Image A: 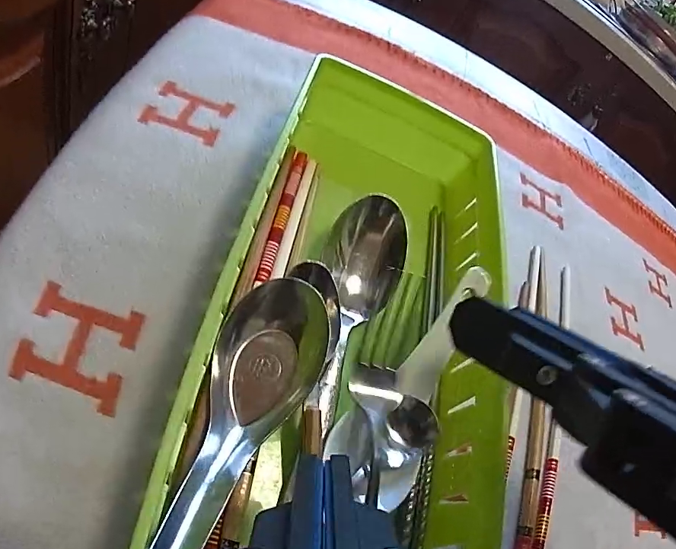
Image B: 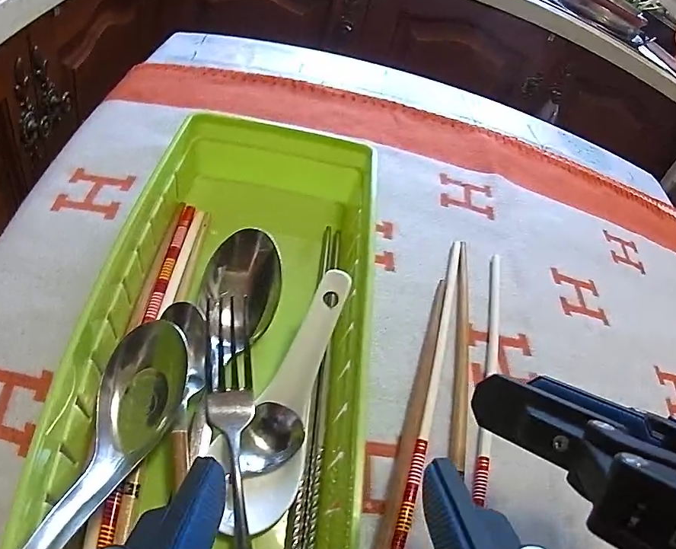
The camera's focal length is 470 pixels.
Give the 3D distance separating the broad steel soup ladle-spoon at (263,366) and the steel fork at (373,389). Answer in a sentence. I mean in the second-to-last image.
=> The distance separating the broad steel soup ladle-spoon at (263,366) and the steel fork at (373,389) is roughly 4.6 cm.
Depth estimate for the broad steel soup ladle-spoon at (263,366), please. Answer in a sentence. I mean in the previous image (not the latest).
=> In camera coordinates, the broad steel soup ladle-spoon at (263,366) has a depth of 17.7 cm.
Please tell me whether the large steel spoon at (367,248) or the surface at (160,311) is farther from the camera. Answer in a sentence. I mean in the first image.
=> Of the large steel spoon at (367,248) and the surface at (160,311), the one sitting further away is the large steel spoon at (367,248).
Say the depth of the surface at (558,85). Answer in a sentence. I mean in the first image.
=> From the look of it, the surface at (558,85) is 80.7 cm from the camera.
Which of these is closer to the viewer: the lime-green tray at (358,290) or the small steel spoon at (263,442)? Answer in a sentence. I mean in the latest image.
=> Looking at the lime-green tray at (358,290) and the small steel spoon at (263,442), what sits nearer the lens is the small steel spoon.
